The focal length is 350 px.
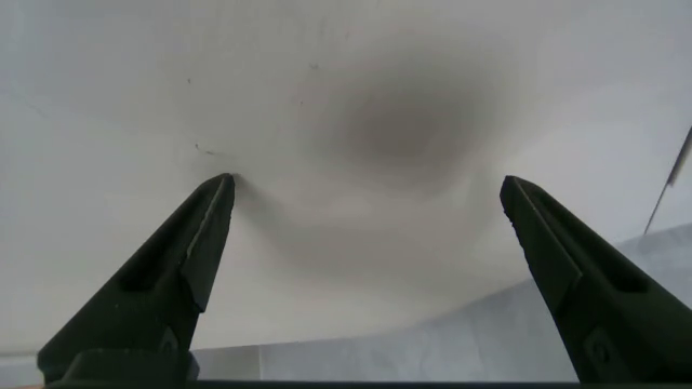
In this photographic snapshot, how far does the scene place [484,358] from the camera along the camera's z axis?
61.8cm

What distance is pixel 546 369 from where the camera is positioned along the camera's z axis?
56.1 centimetres

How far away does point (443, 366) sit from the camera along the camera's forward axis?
2.155ft
